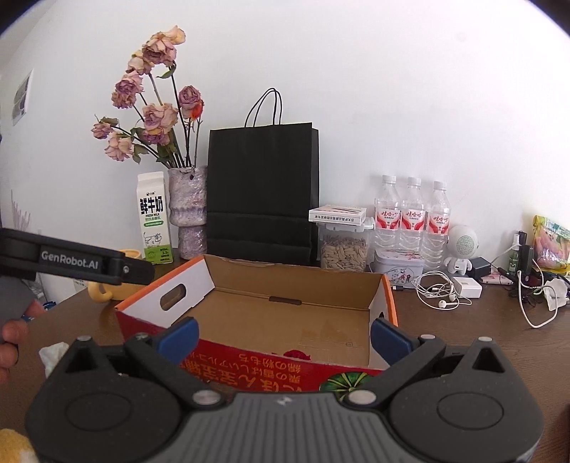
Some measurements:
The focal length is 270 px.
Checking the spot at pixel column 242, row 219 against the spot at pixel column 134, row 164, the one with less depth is the spot at pixel column 242, row 219.
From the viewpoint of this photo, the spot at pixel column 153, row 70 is 62.3cm away.
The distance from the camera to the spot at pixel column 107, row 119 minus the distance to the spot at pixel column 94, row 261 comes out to 40.1cm.
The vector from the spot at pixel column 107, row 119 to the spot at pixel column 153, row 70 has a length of 25.1cm.
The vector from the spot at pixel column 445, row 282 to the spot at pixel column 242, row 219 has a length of 47.8cm.
